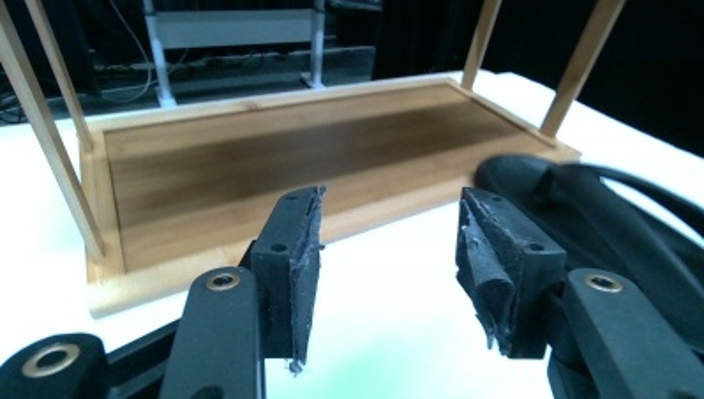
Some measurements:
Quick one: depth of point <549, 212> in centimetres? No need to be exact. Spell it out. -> Thirty centimetres
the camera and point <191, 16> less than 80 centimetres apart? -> No
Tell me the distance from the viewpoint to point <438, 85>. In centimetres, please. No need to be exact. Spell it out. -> Fifty-four centimetres
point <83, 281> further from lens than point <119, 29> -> No
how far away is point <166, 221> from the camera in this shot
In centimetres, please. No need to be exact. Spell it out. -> Twenty-eight centimetres
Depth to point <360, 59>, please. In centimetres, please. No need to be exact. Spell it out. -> Two hundred forty-three centimetres
